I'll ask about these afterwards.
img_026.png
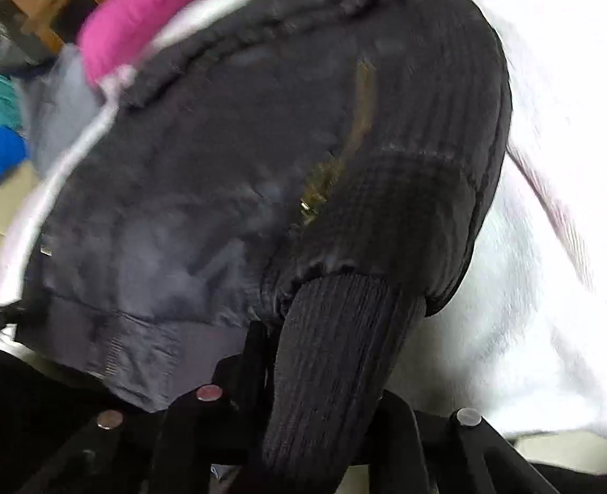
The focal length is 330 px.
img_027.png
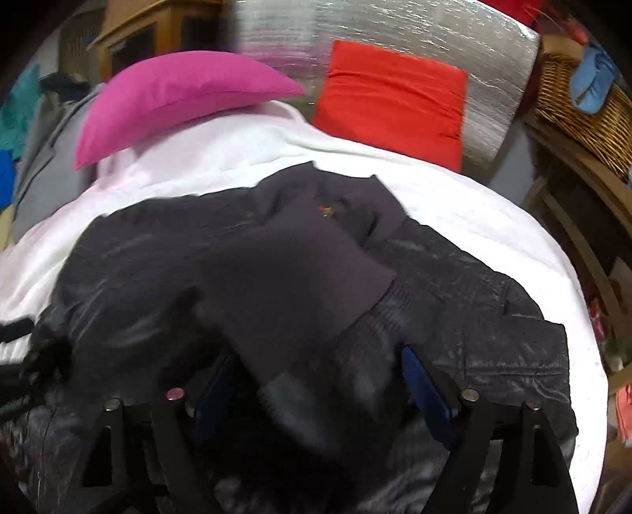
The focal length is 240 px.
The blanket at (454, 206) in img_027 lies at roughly 0.323 m from the camera.
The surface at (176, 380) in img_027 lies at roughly 0.102 m from the camera.
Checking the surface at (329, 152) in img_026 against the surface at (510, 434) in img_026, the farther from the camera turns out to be the surface at (329, 152) in img_026.
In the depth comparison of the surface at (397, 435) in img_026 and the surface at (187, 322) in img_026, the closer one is the surface at (397, 435) in img_026.
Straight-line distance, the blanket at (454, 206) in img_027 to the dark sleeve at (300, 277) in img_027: 0.307 m.
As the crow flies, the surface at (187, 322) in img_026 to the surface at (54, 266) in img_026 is 0.217 m.
